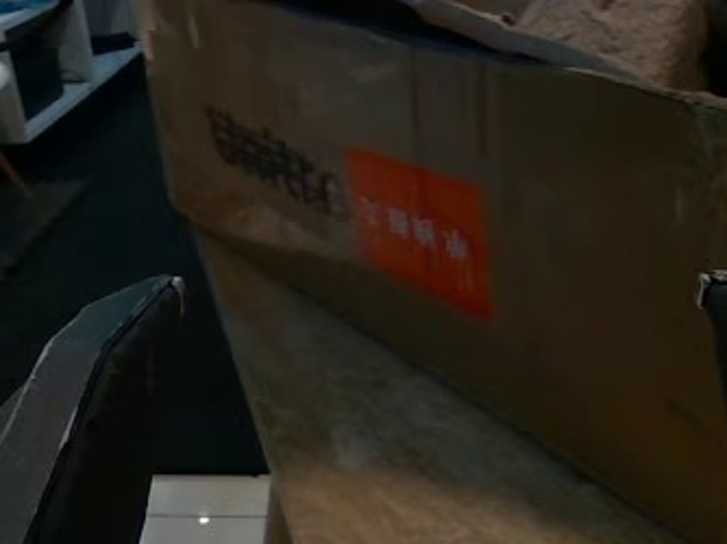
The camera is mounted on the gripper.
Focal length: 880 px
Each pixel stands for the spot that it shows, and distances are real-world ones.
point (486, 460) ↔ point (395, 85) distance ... 15.4 centimetres
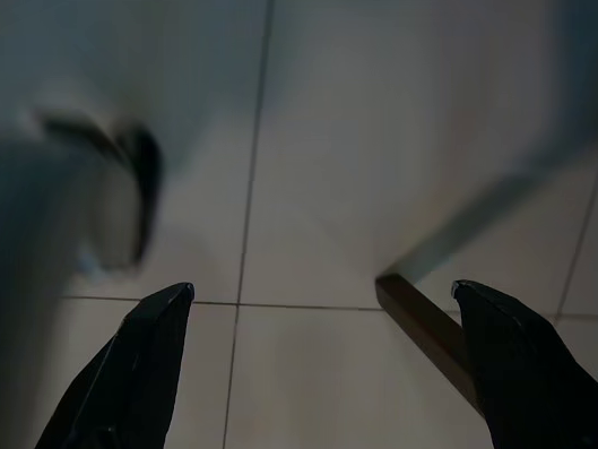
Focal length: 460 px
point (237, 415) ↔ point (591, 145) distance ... 77.7 centimetres
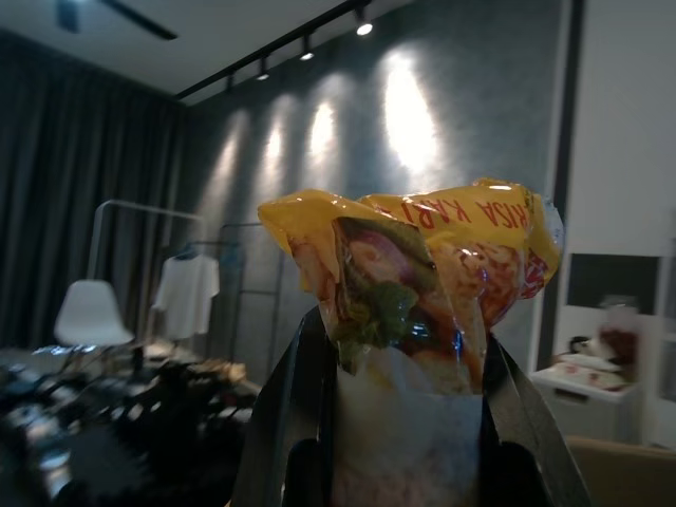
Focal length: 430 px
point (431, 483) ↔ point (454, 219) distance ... 4.2 centimetres
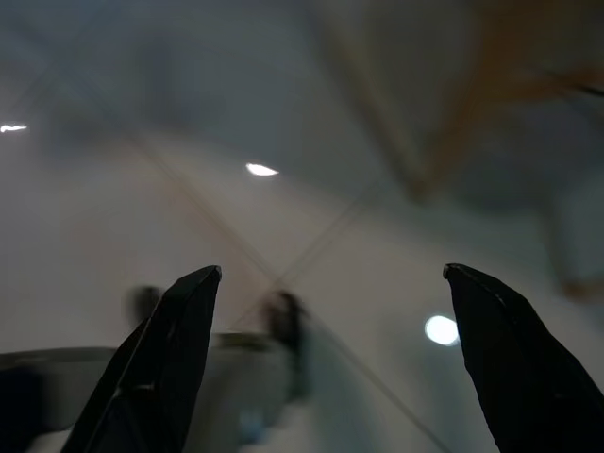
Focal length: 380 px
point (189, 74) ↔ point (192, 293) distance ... 89.1 centimetres
